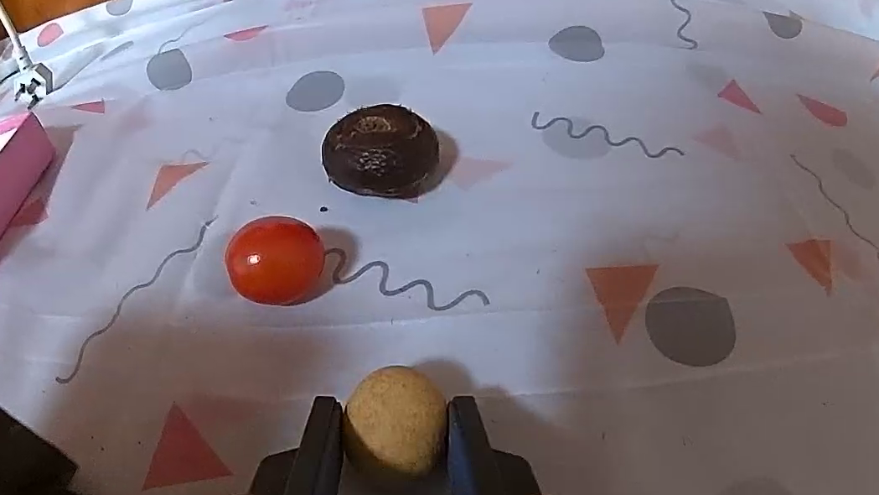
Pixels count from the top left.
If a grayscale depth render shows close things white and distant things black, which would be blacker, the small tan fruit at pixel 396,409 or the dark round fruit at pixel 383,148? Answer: The dark round fruit
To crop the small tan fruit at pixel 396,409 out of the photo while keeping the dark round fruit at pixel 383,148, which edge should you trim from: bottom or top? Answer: Bottom
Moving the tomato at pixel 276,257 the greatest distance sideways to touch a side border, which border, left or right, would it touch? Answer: Right
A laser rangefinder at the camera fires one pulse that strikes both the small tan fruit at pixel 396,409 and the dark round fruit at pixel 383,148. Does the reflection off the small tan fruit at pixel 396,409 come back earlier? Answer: Yes
